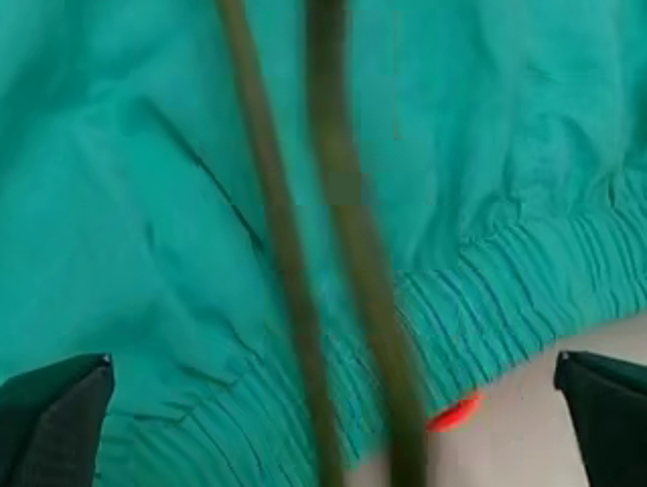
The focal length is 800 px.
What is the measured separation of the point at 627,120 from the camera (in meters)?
0.16

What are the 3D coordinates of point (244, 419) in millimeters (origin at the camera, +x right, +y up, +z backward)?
(-13, -29, -129)

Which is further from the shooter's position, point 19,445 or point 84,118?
point 84,118

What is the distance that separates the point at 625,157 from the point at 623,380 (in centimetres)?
8.0

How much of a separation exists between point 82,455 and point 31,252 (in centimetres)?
5.4

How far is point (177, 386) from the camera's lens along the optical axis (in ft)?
0.43

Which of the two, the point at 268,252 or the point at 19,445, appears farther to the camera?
the point at 268,252

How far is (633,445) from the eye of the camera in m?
0.09

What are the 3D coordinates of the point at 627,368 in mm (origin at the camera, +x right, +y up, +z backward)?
(35, -15, -95)

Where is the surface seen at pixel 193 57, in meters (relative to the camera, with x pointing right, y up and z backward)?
(-0.023, 0.033, -0.145)

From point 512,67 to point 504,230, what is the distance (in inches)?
1.18

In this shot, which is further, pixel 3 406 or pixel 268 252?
pixel 268 252

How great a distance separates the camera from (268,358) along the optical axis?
132 millimetres

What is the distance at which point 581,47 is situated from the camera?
0.523 ft

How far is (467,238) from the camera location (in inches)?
5.64

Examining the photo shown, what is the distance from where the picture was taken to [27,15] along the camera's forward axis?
14.2 centimetres

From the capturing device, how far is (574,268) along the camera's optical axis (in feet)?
0.47

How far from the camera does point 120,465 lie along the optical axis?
12.5 centimetres

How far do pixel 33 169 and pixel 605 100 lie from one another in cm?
10.5

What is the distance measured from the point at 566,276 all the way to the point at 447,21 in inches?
1.99
